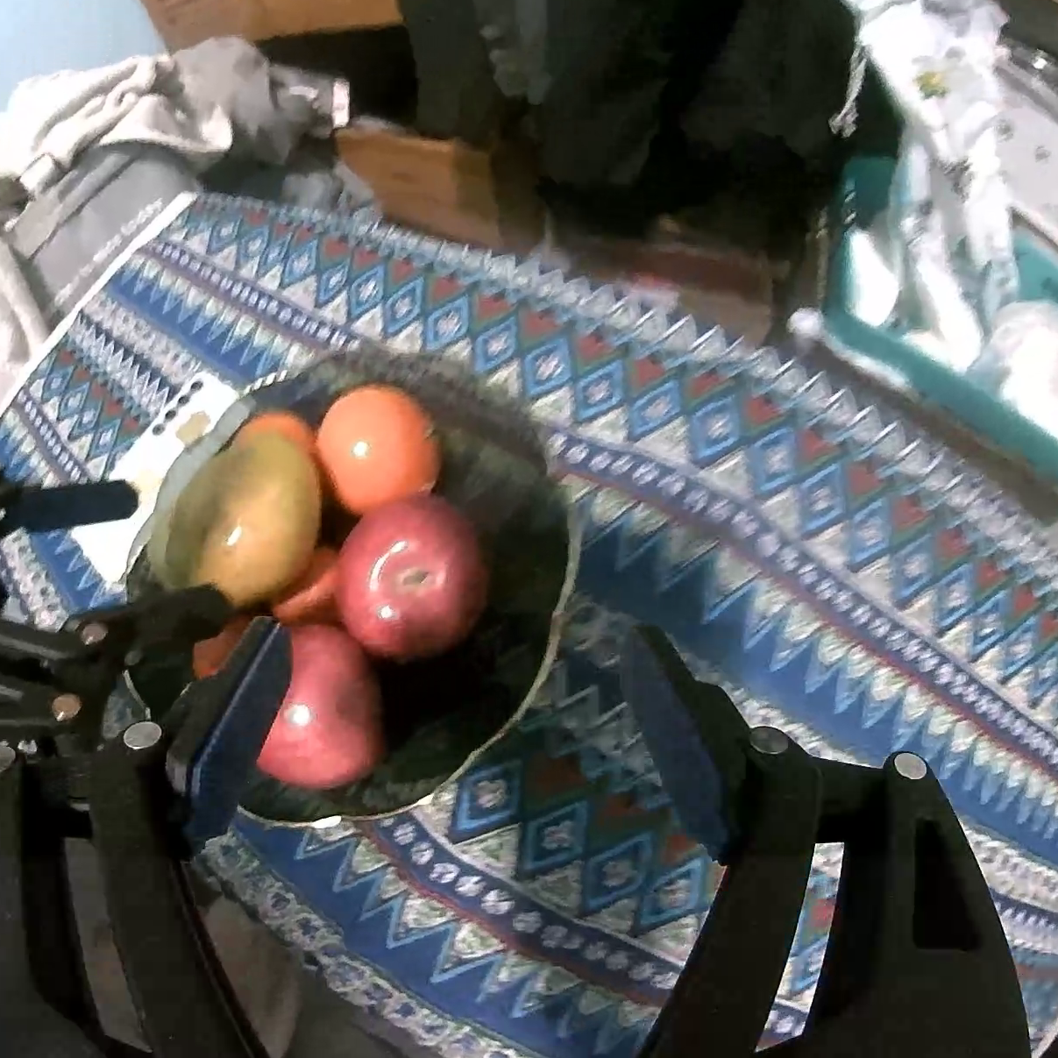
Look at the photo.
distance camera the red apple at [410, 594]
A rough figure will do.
About 21 centimeters from the camera.
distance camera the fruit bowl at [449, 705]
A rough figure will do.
About 21 centimeters from the camera.
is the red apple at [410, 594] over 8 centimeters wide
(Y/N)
N
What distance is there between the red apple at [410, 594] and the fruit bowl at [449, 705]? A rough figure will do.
That's roughly 5 centimeters.
